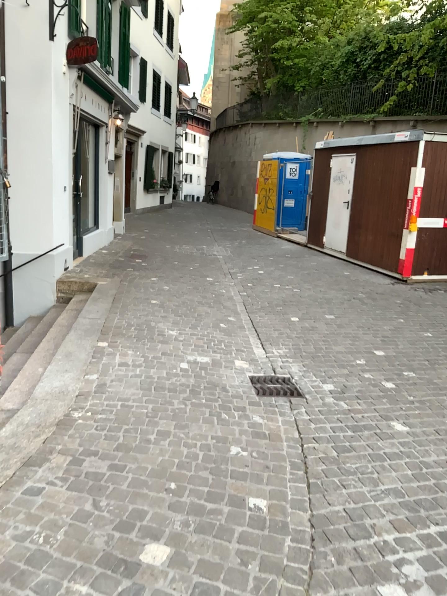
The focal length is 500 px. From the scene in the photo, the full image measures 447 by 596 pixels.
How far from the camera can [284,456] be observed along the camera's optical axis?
2949 mm

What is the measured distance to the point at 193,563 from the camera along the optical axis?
205cm

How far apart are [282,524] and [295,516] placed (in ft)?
0.31

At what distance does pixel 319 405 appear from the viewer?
370cm

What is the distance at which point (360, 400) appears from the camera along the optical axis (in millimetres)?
3811

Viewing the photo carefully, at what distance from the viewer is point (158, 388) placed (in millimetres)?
3686

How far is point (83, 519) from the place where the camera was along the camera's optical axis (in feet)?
7.35

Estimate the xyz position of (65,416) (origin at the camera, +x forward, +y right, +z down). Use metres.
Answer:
(3.11, -0.99, 0.75)

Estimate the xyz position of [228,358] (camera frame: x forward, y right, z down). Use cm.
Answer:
(454, 3, 57)

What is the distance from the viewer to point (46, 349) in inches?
174

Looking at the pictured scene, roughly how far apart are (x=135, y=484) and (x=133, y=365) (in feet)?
5.34

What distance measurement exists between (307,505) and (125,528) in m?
0.90

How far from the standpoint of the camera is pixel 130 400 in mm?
3432

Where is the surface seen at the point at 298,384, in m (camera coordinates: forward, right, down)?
(4.09, 0.60, 0.72)

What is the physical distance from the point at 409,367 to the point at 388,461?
1.75 m

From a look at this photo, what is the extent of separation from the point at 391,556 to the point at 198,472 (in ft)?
3.34

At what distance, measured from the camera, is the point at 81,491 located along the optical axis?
7.94 feet
